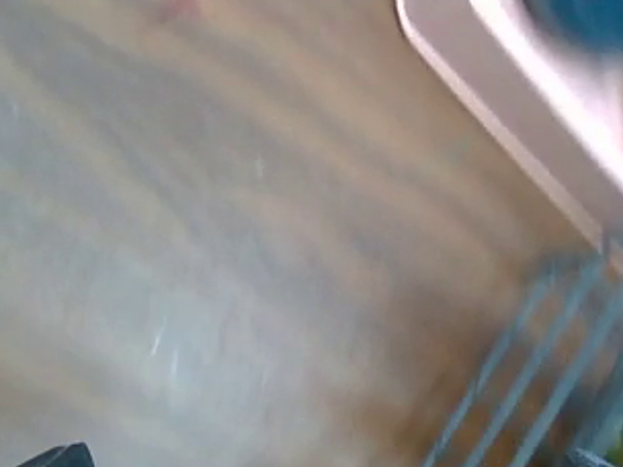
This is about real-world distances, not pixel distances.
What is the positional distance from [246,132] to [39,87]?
7.1cm

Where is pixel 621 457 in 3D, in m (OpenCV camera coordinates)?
(0.110, 0.079, 0.268)

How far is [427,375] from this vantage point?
0.327 meters

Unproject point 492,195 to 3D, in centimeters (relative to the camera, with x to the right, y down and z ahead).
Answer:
(7.9, -1.6, 34.7)

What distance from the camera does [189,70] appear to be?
29.1cm

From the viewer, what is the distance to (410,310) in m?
0.325

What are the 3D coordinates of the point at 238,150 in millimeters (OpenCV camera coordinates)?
(-26, -29, 297)

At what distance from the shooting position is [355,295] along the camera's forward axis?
12.36 inches

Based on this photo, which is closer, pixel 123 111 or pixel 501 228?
pixel 123 111

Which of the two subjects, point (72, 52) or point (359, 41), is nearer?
point (72, 52)

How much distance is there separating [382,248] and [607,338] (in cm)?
13.2

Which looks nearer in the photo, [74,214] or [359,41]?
[74,214]

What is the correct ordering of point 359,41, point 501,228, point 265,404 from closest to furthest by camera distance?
point 265,404 → point 359,41 → point 501,228

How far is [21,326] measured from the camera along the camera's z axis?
10.24 inches

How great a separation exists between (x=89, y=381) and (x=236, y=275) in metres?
0.064

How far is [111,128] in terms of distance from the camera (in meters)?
0.278

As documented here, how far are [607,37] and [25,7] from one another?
210 millimetres

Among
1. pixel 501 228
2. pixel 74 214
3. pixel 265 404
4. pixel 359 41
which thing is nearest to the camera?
pixel 74 214

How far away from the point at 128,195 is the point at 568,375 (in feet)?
0.696

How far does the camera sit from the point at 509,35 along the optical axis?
0.308 m

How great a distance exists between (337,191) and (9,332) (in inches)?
5.07

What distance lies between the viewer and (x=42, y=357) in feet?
0.860

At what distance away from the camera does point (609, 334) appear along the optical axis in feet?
1.222
